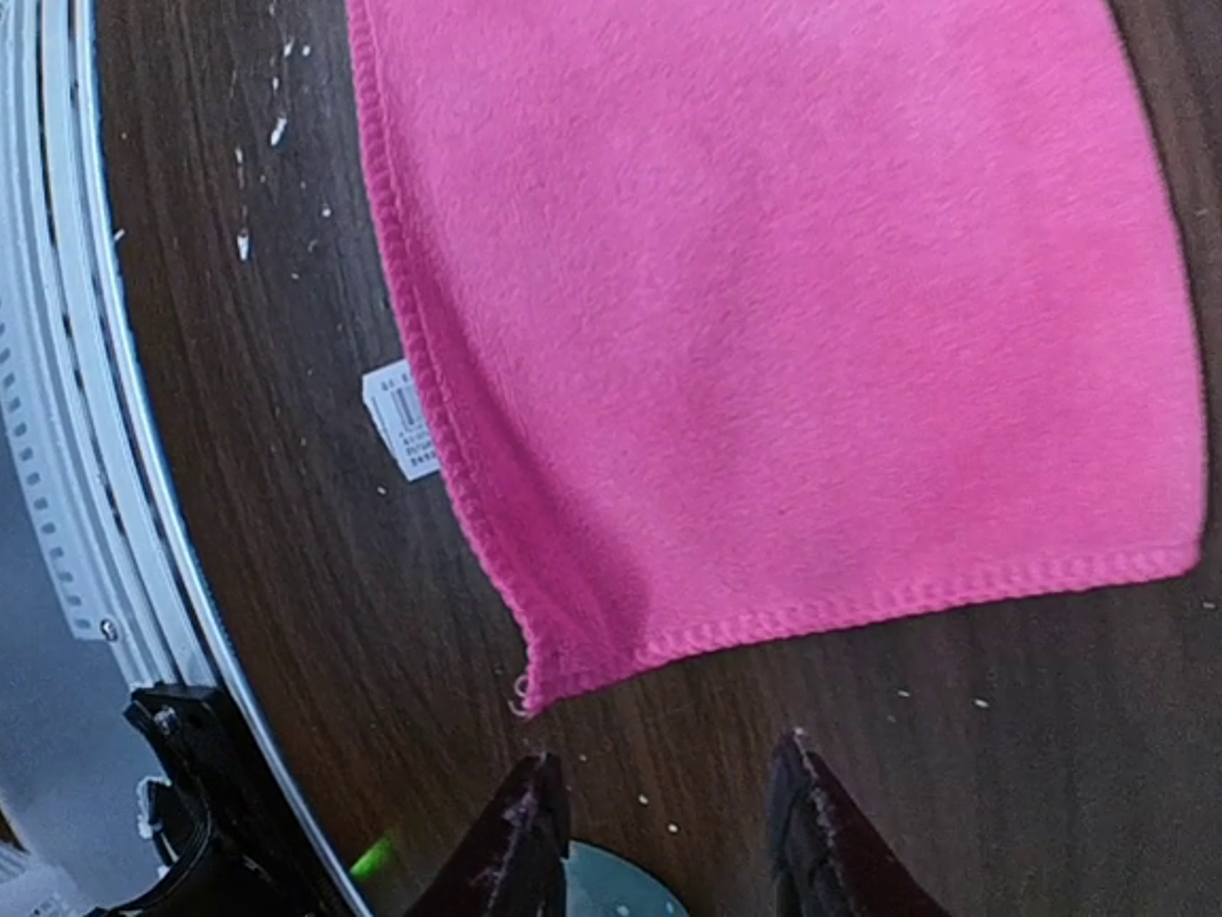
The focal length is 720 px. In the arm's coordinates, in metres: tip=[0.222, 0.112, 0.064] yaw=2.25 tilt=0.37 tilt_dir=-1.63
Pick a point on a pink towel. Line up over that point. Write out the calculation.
Pink towel: pixel (777, 232)
Spot straight below the gripper: (742, 619)
Offset right in the image ≈ 0.007 m
Offset up in the image ≈ 0.078 m
Image right, in the arm's axes = (cos(yaw), sin(yaw)) = (cos(2.25), sin(2.25)) = (-0.628, 0.778)
Image up, in the arm's axes = (-sin(yaw), cos(yaw)) = (-0.778, -0.628)
Move = offset right * image right + offset up * image up = 0.007 * (-0.628, 0.778) + 0.078 * (-0.778, -0.628) = (-0.065, -0.044) m
Target = tip + move = (0.222, 0.112) + (-0.065, -0.044) = (0.157, 0.068) m
Length of the move = sqrt((-0.065)^2 + (-0.044)^2) = 0.078 m
Lined up before moving (within 0.02 m)? 0.078 >= 0.02, so no
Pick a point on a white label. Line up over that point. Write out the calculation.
White label: pixel (389, 387)
Spot straight below the gripper: (742, 619)
Offset right in the image ≈ -0.084 m
Offset up in the image ≈ 0.047 m
Image right, in the arm's axes = (cos(yaw), sin(yaw)) = (cos(2.25), sin(2.25)) = (-0.628, 0.778)
Image up, in the arm's axes = (-sin(yaw), cos(yaw)) = (-0.778, -0.628)
Move = offset right * image right + offset up * image up = -0.084 * (-0.628, 0.778) + 0.047 * (-0.778, -0.628) = (0.016, -0.095) m
Target = tip + move = (0.222, 0.112) + (0.016, -0.095) = (0.238, 0.017) m
Length of the move = sqrt(0.016^2 + (-0.095)^2) = 0.096 m
Lined up before moving (within 0.02 m)? 0.096 >= 0.02, so no
